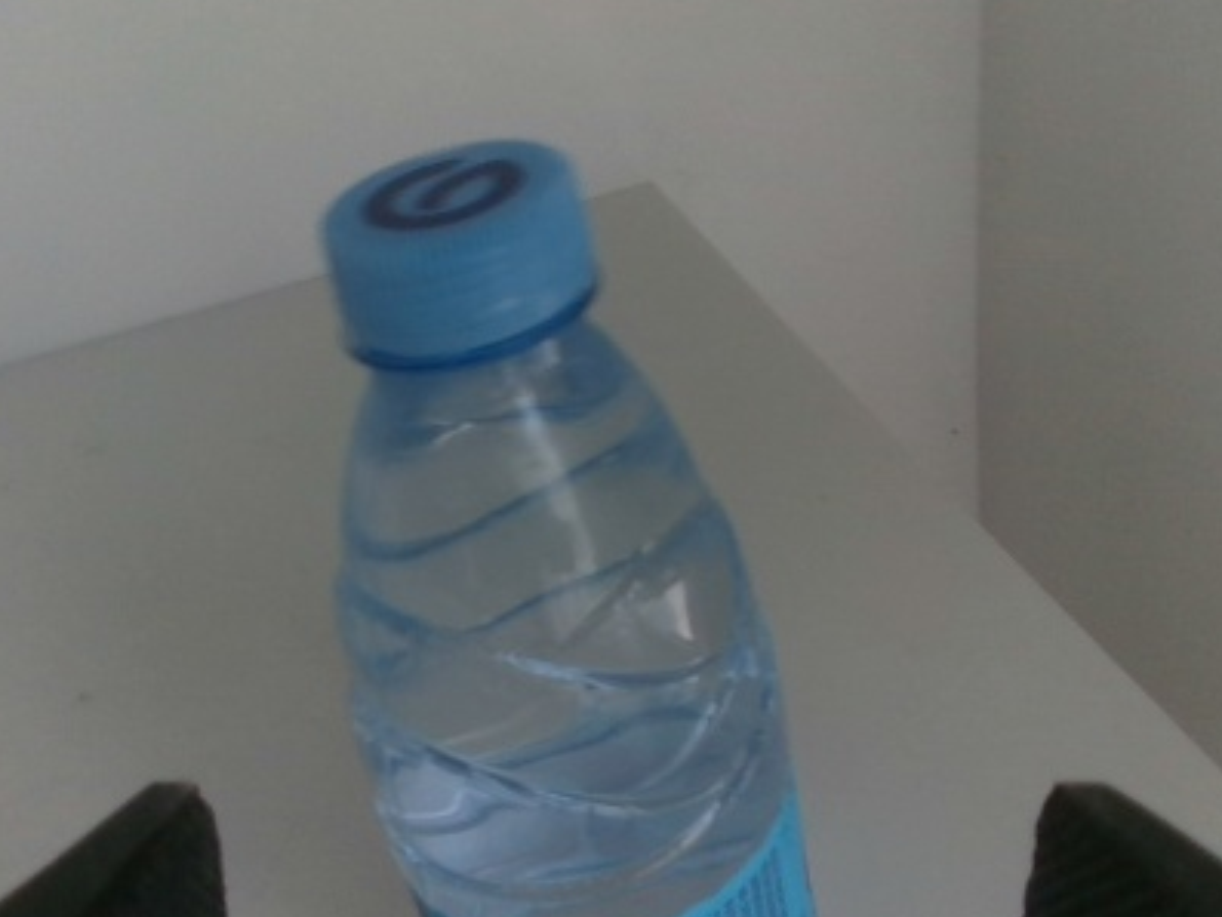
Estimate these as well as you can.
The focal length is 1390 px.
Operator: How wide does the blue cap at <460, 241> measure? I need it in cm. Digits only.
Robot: 3.0
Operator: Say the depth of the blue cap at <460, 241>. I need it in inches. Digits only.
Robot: 6.0
